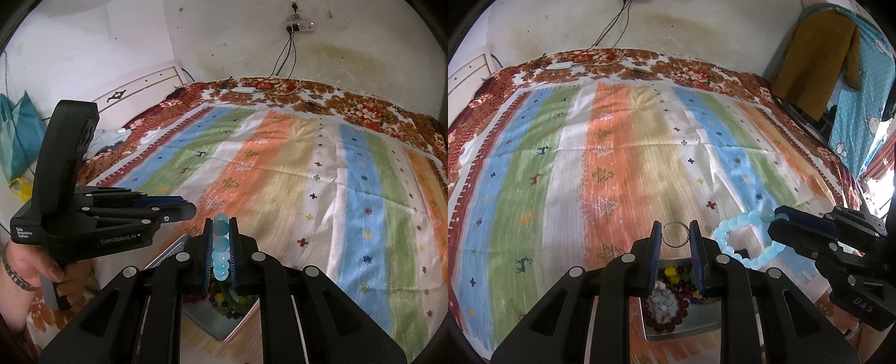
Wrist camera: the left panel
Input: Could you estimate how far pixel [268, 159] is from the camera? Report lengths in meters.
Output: 0.455 m.
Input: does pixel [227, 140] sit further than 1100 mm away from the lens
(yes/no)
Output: No.
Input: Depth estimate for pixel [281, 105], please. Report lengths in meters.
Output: 0.763 m.
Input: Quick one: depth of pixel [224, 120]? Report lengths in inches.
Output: 27.3 in.
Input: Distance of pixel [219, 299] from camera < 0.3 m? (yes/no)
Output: Yes.
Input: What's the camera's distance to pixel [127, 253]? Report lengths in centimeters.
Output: 28.3 cm.
